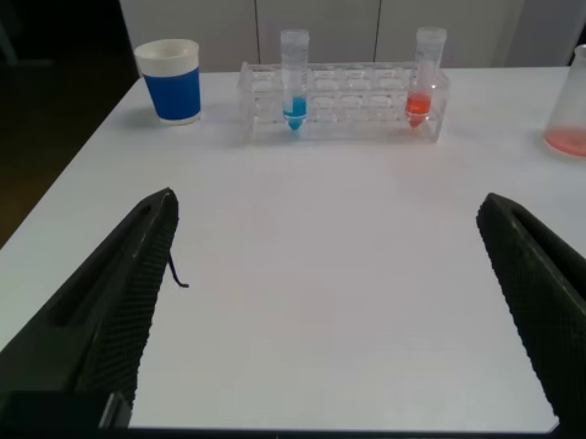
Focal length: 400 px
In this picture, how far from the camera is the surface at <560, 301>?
around 80 mm
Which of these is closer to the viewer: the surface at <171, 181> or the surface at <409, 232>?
the surface at <409, 232>
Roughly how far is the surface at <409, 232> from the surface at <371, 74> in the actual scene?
around 228 mm
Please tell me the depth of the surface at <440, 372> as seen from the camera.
around 259 mm
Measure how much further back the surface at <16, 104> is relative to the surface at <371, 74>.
around 1954 mm
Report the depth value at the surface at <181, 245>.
around 350 mm
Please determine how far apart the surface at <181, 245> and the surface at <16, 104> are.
around 2756 mm
